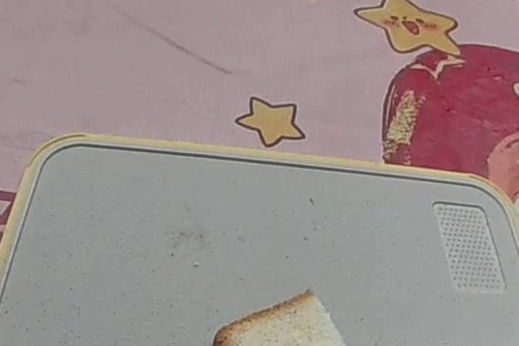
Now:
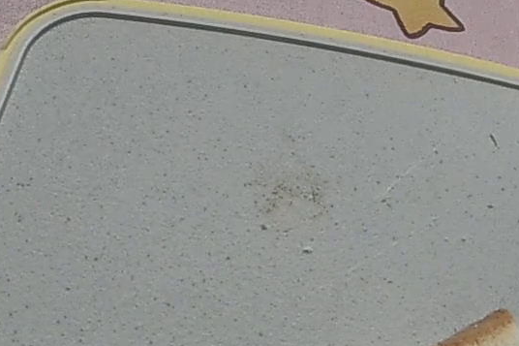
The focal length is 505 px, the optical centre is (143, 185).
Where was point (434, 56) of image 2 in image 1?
[279, 156]
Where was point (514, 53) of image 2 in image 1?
[338, 147]
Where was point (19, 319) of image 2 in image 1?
[47, 305]
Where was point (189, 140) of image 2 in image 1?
[133, 213]
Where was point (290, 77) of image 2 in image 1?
[190, 176]
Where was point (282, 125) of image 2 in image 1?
[184, 203]
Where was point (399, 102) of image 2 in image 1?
[254, 185]
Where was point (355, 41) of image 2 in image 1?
[230, 151]
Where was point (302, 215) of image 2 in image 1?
[193, 249]
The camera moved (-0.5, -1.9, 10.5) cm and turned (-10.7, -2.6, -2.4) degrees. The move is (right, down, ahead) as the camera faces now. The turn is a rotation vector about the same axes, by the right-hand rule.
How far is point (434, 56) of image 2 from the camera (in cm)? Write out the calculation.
In image 1: (279, 156)
Lens distortion: too large to triangulate
Depth: about 13.7 cm
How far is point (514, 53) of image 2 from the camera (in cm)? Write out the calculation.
In image 1: (338, 147)
Lens distortion: too large to triangulate
Depth: about 14.1 cm
